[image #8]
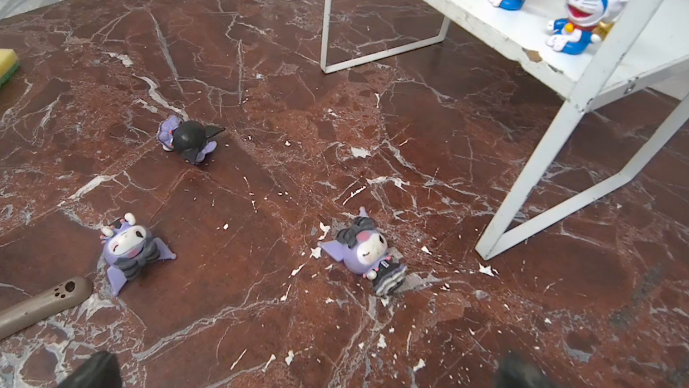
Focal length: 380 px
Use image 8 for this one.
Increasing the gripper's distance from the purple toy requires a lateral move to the right.
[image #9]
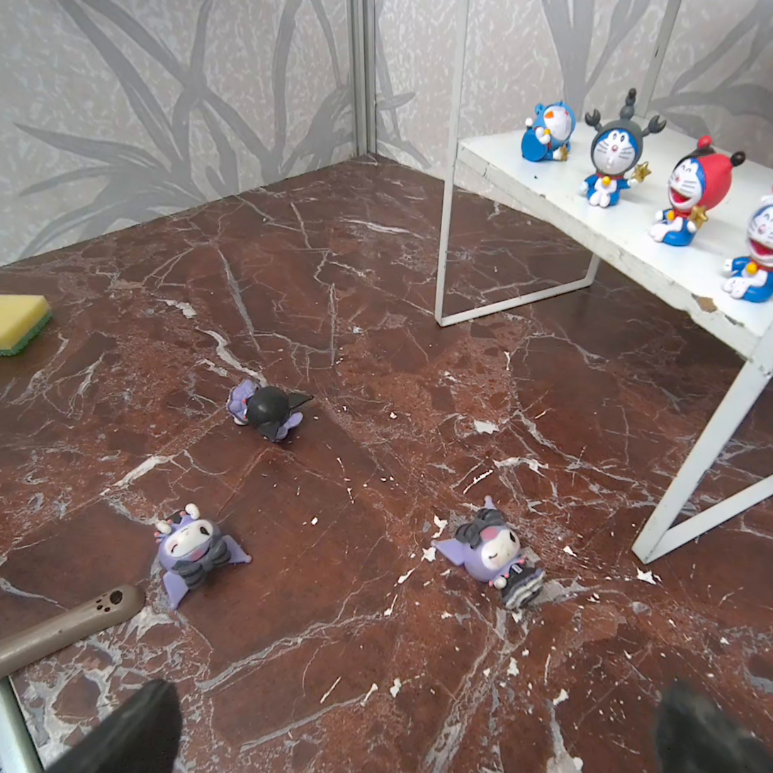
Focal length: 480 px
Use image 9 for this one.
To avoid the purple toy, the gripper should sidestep right.
